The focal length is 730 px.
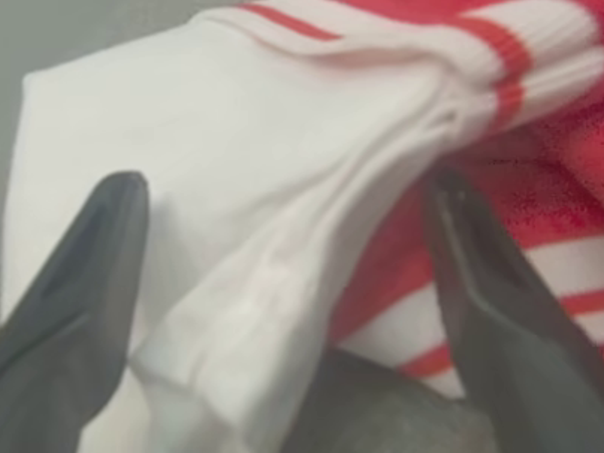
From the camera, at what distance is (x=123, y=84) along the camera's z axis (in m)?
0.14

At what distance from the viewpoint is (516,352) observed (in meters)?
0.08

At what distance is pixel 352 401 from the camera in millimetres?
129

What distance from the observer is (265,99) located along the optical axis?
0.12 m

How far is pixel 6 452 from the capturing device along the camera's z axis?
0.07 meters

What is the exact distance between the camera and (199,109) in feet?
0.41
